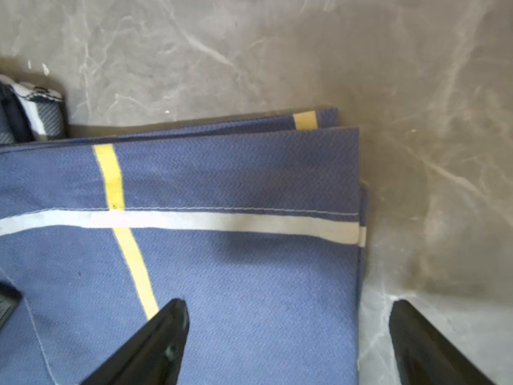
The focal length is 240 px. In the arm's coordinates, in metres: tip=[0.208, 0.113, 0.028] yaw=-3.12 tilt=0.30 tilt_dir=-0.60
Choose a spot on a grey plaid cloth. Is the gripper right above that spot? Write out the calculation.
Grey plaid cloth: pixel (5, 109)
Going straight down, the gripper lands at: (292, 282)
Error right in the picture ≈ -0.135 m
Error up in the picture ≈ 0.070 m
Picture right, in the arm's axes = (cos(yaw), sin(yaw)) = (cos(-3.12), sin(-3.12)) = (-1.000, -0.022)
Picture up, in the arm's axes = (-sin(yaw), cos(yaw)) = (0.022, -1.000)
Move = error right × picture right + error up × picture up = -0.135 × (-1.000, -0.022) + 0.070 × (0.022, -1.000) = (0.137, -0.067) m
Goal = tip + move = (0.208, 0.113) + (0.137, -0.067) = (0.345, 0.046) m
Distance to move = √(0.137² + (-0.067)²) = 0.153 m
Lined up (within 0.02 m)? 0.153 ≥ 0.02, so no
